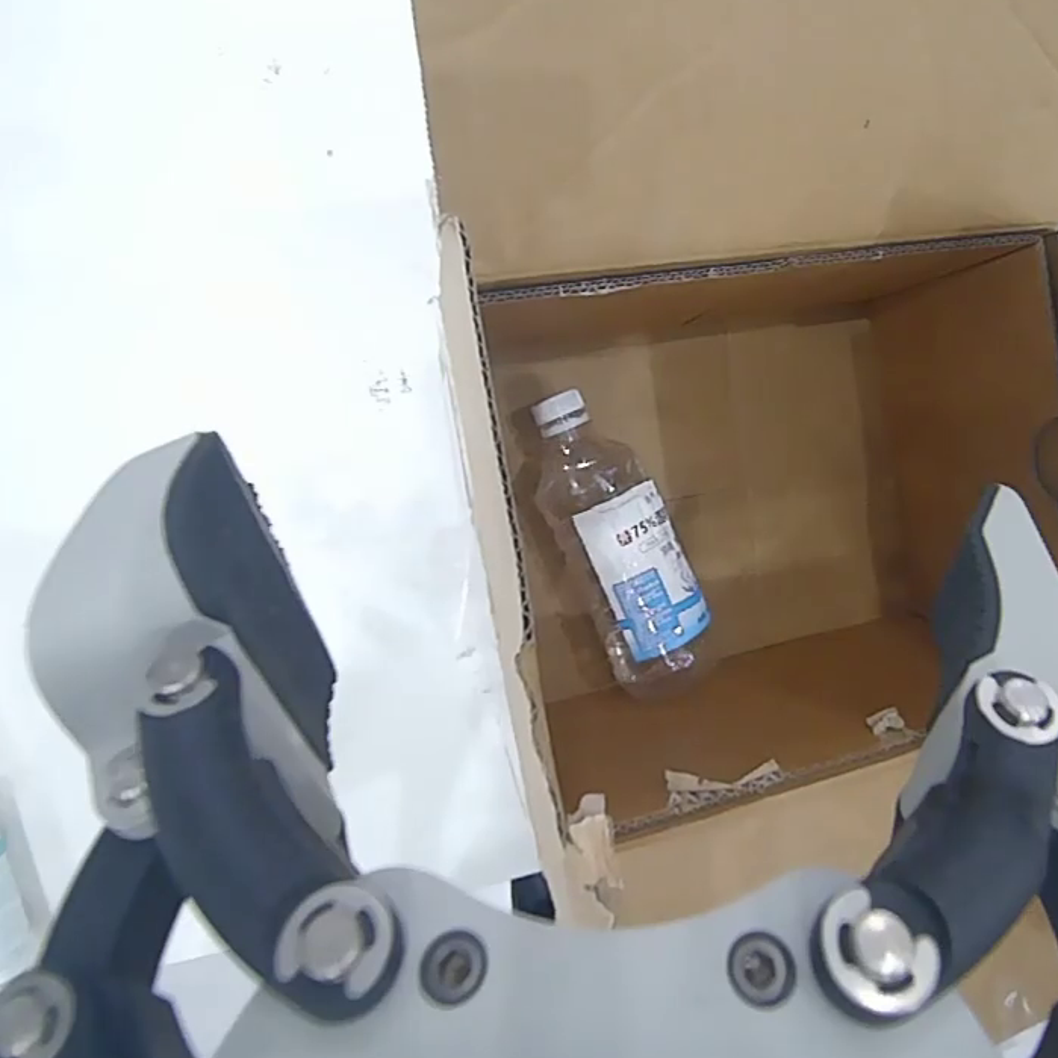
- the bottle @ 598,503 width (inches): 2.3
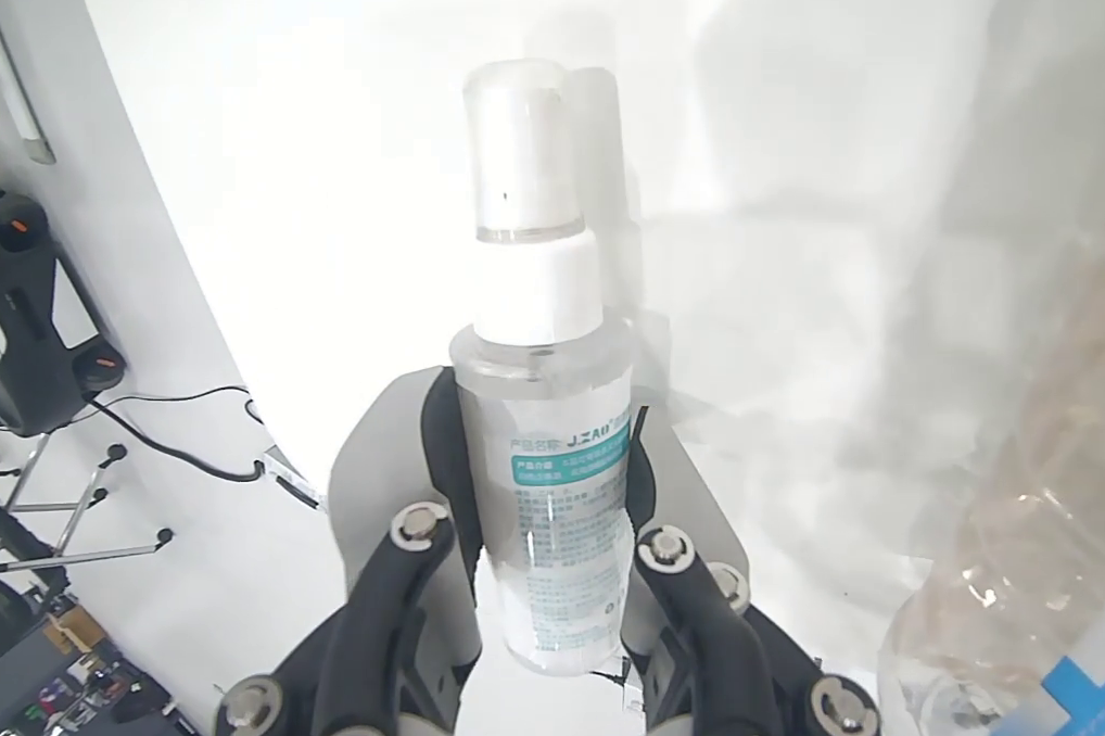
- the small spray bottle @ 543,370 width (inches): 1.4
